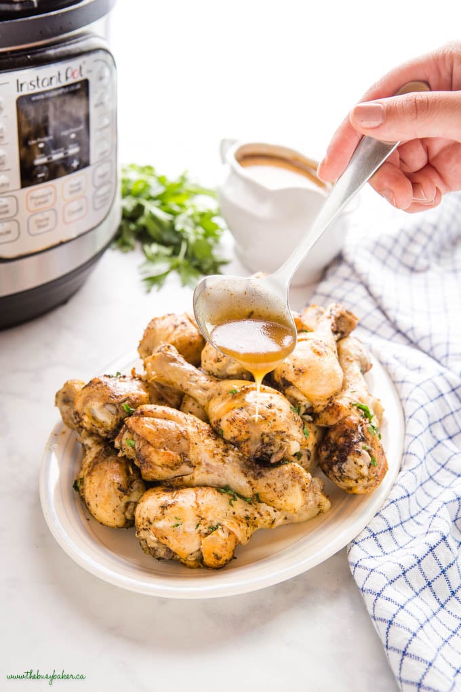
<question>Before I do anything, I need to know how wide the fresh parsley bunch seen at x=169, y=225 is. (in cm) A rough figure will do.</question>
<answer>Just about 12 cm.</answer>
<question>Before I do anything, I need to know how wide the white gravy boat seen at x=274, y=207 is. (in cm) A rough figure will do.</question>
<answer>Just about 8 cm.</answer>
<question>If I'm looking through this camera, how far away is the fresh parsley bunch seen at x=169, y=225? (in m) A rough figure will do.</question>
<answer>0.96 m or so.</answer>
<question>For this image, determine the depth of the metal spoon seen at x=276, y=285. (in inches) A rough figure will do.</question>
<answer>The metal spoon seen at x=276, y=285 sits about 29 in away.</answer>
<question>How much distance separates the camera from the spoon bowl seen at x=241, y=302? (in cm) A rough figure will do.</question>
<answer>73 cm or so.</answer>
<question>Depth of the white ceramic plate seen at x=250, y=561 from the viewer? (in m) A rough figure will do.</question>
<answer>Looks like 0.66 m.</answer>
